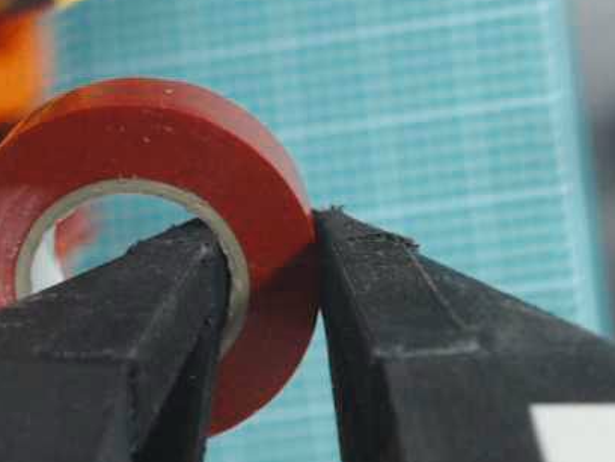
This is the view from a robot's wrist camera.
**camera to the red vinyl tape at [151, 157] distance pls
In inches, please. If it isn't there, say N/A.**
5 in

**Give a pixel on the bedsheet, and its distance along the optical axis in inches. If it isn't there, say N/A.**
N/A

